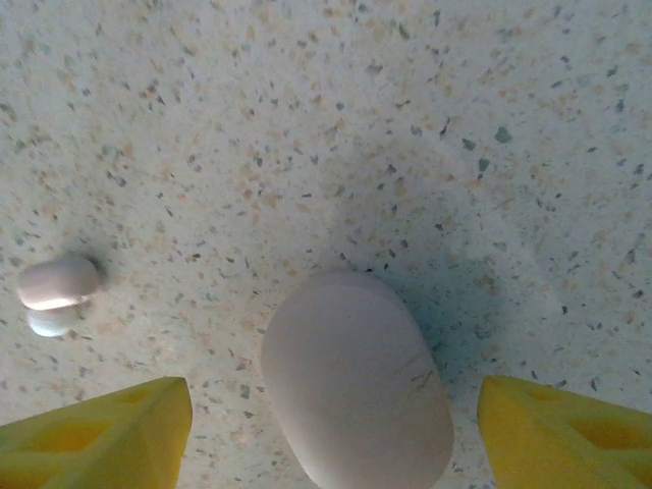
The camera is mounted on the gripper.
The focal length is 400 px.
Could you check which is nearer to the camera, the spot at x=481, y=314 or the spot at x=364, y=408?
The spot at x=364, y=408.

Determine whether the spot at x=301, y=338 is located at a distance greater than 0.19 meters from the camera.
No.

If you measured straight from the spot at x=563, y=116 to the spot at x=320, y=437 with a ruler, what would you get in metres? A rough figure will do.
0.10 meters.

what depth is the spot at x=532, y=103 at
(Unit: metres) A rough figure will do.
0.10 meters.

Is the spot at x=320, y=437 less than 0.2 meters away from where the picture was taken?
Yes.

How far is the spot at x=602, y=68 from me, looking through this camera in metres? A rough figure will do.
0.10 meters.

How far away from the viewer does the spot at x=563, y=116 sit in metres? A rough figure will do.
0.10 meters.

